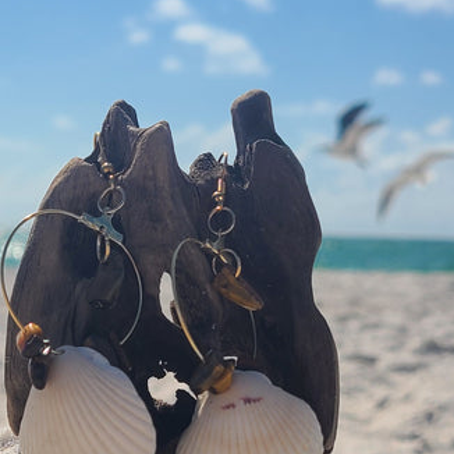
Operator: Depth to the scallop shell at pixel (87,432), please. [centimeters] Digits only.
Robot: 23.0
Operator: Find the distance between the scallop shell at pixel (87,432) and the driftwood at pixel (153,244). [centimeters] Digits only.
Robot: 4.7
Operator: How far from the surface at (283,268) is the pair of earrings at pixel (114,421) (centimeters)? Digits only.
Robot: 5.8
